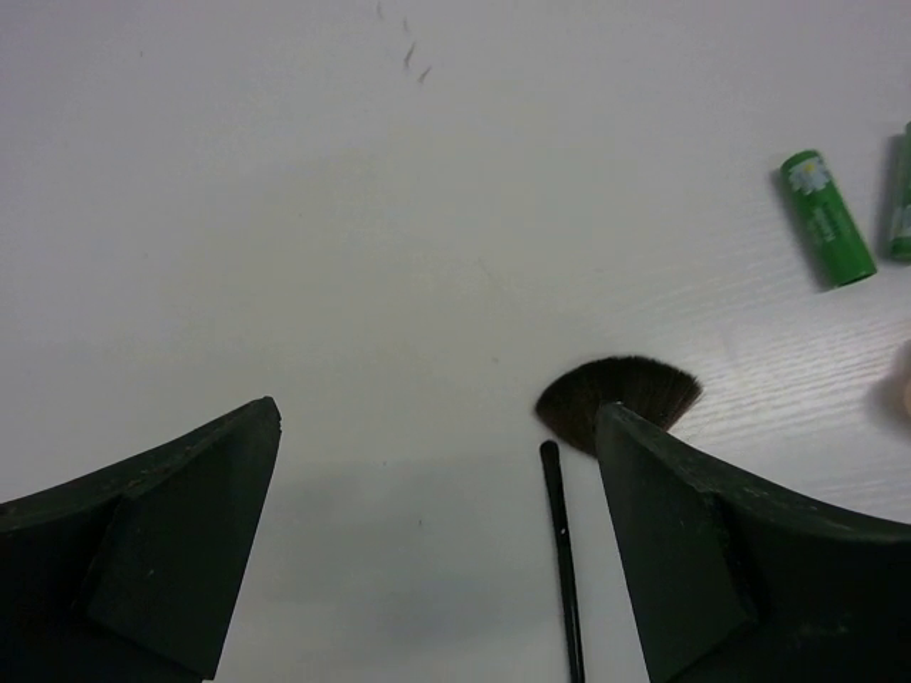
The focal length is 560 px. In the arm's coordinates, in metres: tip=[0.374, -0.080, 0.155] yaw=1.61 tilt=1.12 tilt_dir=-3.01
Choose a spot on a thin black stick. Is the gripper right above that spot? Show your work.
Thin black stick: at (548, 448)
Spot straight below the gripper: (498, 444)
Gap right in the image ≈ 0.025 m
Gap up in the image ≈ -0.003 m
Image right, in the arm's axes = (cos(yaw), sin(yaw)) = (cos(1.61), sin(1.61)) = (-0.039, 0.999)
Image up, in the arm's axes = (-sin(yaw), cos(yaw)) = (-0.999, -0.039)
Move = gap right × image right + gap up × image up = 0.025 × (-0.039, 0.999) + (-0.003) × (-0.999, -0.039) = (0.002, 0.025) m
Target = tip + move = (0.374, -0.080) + (0.002, 0.025) = (0.376, -0.055) m
Distance to move = √(0.002² + 0.025²) = 0.025 m
Lined up (within 0.02 m)? 0.025 ≥ 0.02, so no
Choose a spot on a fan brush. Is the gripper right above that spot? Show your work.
Fan brush: at (659, 392)
Spot straight below the gripper: (498, 444)
Gap right in the image ≈ 0.081 m
Gap up in the image ≈ 0.023 m
Image right, in the arm's axes = (cos(yaw), sin(yaw)) = (cos(1.61), sin(1.61)) = (-0.039, 0.999)
Image up, in the arm's axes = (-sin(yaw), cos(yaw)) = (-0.999, -0.039)
Move = gap right × image right + gap up × image up = 0.081 × (-0.039, 0.999) + 0.023 × (-0.999, -0.039) = (-0.026, 0.080) m
Target = tip + move = (0.374, -0.080) + (-0.026, 0.080) = (0.348, 0.000) m
Distance to move = √((-0.026)² + 0.080²) = 0.084 m
Lined up (within 0.02 m)? 0.084 ≥ 0.02, so no
